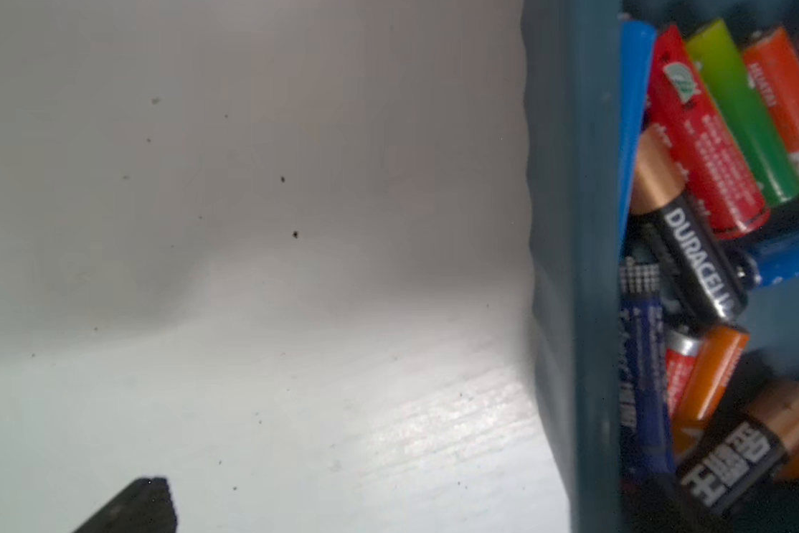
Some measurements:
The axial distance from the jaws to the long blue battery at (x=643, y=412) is 0.7 inches.
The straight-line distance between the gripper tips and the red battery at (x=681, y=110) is 3.8 inches.
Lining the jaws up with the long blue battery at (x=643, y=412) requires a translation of 2.2 inches right and 0.1 inches up.
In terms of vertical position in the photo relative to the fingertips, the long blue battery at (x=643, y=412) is further up.
